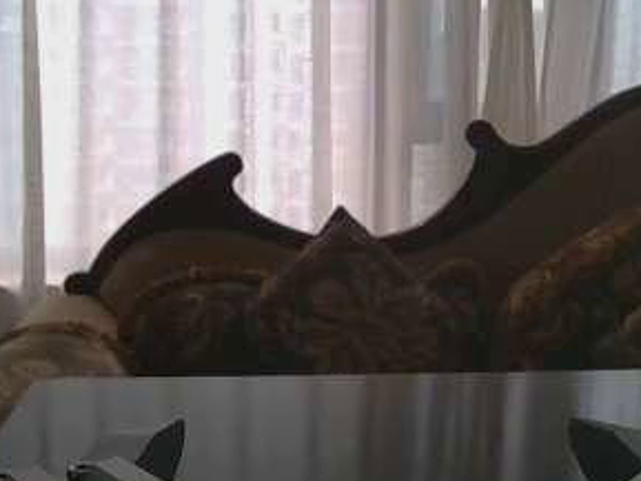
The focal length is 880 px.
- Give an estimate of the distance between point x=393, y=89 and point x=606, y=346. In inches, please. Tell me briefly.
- The straight-line distance between point x=393, y=89 and point x=606, y=346 is 42.5 in.
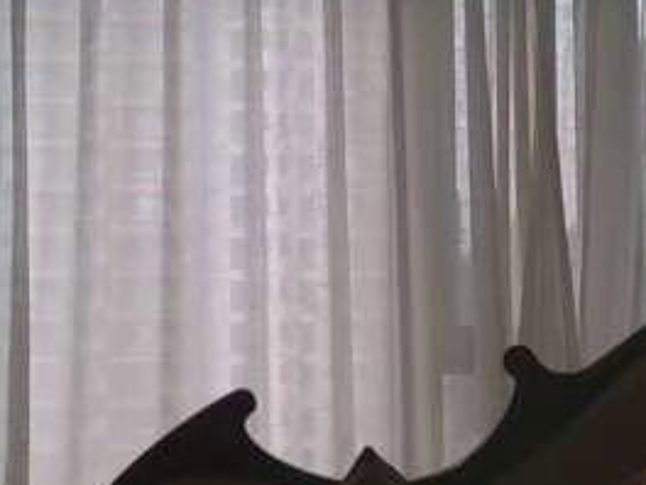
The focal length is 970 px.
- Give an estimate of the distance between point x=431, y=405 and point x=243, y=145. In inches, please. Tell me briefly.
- The straight-line distance between point x=431, y=405 and point x=243, y=145 is 31.9 in.
